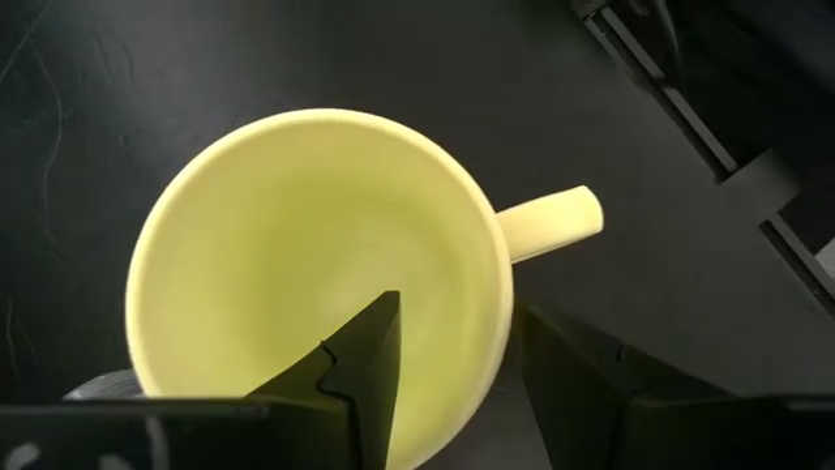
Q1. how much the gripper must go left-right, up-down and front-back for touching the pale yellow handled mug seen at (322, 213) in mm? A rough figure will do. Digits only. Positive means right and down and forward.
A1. (-42, -17, +34)

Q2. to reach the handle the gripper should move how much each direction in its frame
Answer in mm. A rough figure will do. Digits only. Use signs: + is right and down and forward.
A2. (+26, -20, +15)

